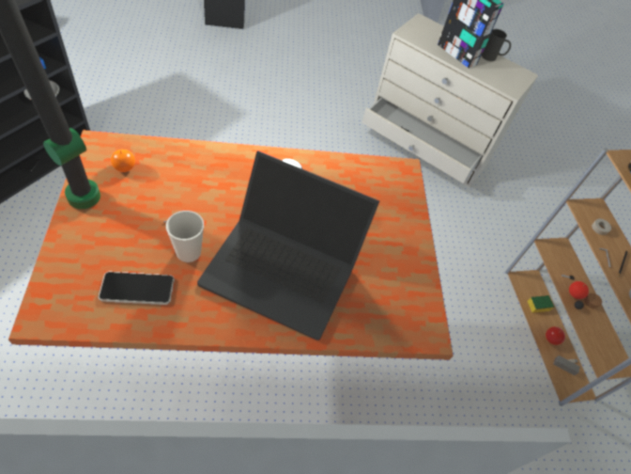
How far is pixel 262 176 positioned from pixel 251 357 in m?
0.867

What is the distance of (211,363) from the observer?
1872mm

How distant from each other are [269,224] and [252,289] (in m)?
0.183

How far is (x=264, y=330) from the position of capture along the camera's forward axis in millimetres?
1192

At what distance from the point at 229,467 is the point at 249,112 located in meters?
2.065

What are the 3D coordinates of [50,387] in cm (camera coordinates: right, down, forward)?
(-89.1, 50.4, 175.9)

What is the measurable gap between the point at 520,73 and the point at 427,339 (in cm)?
149.6

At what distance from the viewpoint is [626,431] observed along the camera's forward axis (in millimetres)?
1914

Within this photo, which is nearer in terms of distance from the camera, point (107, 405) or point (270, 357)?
point (107, 405)

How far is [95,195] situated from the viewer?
51.71 inches

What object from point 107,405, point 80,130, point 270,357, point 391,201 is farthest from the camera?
point 80,130

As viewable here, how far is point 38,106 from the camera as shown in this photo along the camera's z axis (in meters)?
1.085

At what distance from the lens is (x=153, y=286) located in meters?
1.214

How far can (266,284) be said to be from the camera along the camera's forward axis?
1.249 m

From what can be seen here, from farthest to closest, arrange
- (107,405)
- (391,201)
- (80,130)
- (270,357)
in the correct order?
(80,130), (270,357), (107,405), (391,201)

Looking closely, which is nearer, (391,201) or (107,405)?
(391,201)

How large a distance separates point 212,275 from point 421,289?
52.1cm

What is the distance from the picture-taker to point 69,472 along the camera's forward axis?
87.8cm

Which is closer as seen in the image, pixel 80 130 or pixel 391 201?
pixel 391 201

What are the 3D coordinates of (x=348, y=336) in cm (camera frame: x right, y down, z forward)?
(7.8, 23.2, 121.0)

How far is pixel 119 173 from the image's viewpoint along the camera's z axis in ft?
4.606

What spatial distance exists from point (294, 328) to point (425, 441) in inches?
19.65

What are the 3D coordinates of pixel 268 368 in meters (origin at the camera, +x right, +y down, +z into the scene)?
(-0.172, 0.477, 1.888)
